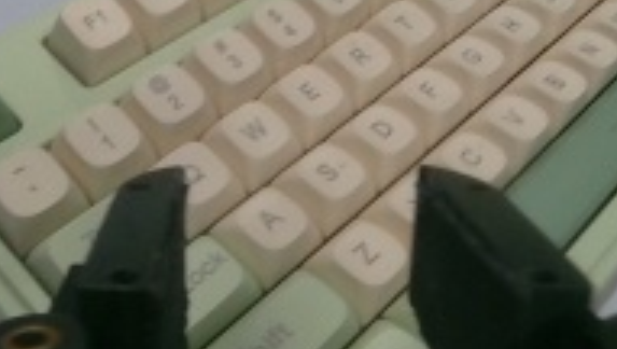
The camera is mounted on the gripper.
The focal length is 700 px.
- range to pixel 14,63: 6.4 in
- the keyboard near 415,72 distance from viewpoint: 7.1 in
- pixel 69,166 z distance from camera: 5.7 in
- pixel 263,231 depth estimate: 5.7 in
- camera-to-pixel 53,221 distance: 5.4 in
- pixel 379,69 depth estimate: 7.1 in
